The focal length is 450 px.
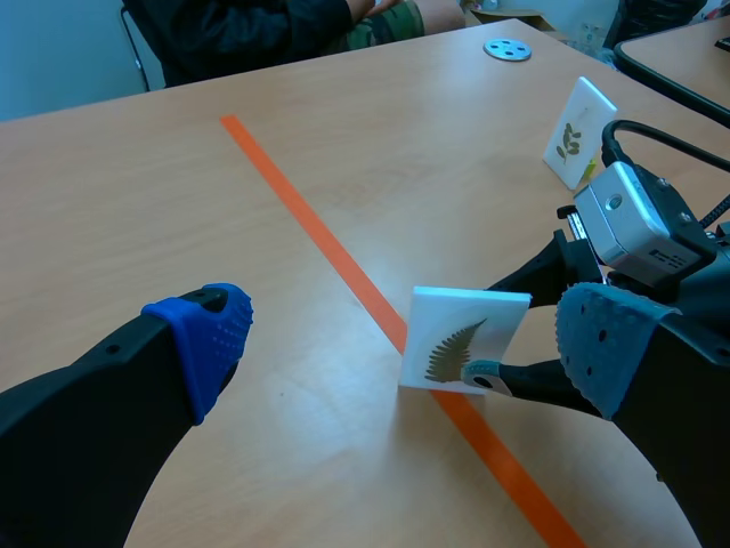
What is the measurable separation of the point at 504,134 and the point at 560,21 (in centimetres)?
181.4

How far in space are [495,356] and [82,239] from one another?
35.0cm

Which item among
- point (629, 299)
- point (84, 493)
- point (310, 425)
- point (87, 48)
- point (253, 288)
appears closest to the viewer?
point (84, 493)

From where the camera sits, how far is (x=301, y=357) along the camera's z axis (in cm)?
32.9

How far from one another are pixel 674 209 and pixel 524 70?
541mm

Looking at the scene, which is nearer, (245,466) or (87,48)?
(245,466)

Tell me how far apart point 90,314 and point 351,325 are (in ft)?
0.648

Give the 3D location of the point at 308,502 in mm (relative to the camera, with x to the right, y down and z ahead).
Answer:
(-37, 133, 270)

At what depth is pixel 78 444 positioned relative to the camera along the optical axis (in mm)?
68

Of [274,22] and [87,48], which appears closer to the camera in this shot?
[274,22]

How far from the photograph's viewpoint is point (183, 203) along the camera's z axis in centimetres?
41.4

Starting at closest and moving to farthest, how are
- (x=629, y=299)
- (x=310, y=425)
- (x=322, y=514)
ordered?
1. (x=629, y=299)
2. (x=322, y=514)
3. (x=310, y=425)

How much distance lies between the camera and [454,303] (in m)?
0.241

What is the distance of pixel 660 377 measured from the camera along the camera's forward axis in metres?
0.085

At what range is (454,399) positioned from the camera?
1.042ft

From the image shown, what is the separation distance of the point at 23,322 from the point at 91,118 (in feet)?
0.893

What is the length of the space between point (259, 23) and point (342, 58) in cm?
17.2

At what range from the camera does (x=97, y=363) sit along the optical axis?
0.074m

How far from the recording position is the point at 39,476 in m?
0.062

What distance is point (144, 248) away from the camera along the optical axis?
0.379 meters

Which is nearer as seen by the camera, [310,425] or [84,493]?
[84,493]

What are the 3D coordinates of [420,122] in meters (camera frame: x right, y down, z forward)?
(0.061, -0.192, 0.537)

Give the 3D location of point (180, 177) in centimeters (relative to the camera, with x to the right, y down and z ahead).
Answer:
(-18.4, -10.3, 43.6)
